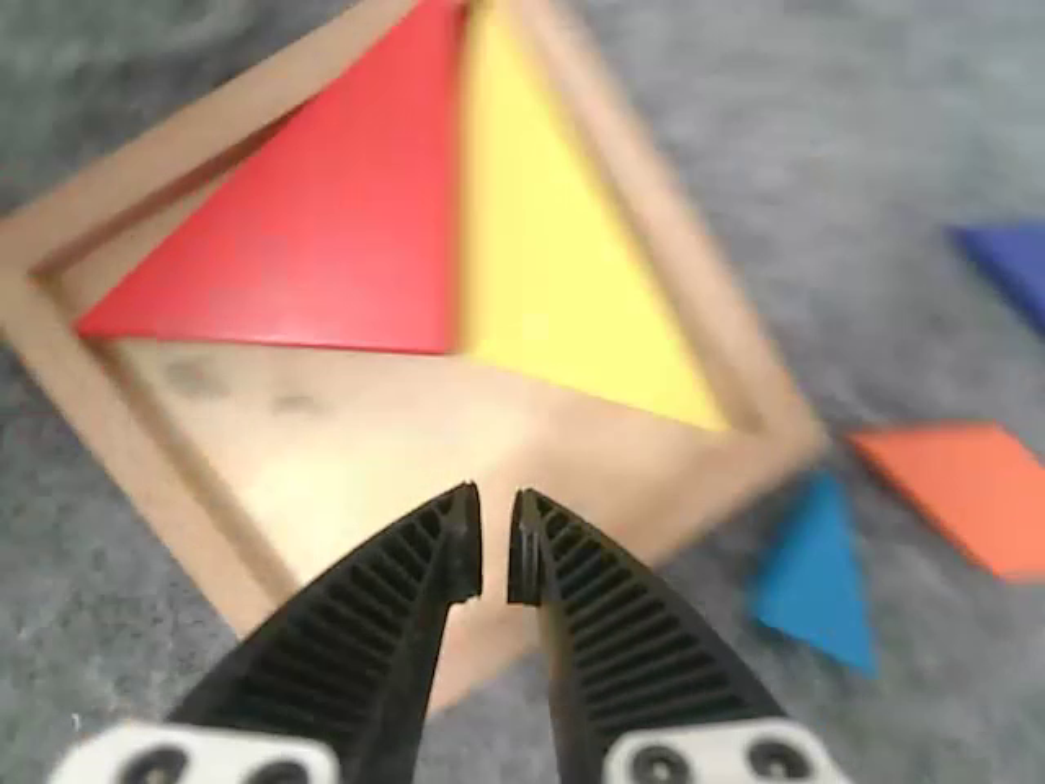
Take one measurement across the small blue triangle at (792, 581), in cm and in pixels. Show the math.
Physical size ≈ 2.4 cm
Opposite edges: (748, 589), (861, 571)
Apparent size = √((861 - 748)² + (589 - 571)²) = 114 px
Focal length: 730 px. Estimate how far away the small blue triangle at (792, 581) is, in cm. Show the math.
Distance from the camera = focal length × physical size / apparent size = 730 × 2.4 / 114 = 15.4 cm
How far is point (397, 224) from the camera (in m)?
0.140
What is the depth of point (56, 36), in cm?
13.8
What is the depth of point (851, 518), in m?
0.167
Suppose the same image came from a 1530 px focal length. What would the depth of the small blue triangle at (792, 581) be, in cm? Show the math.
Distance from the camera = focal length × physical size / apparent size = 1530 × 2.4 / 114 = 32.2 cm
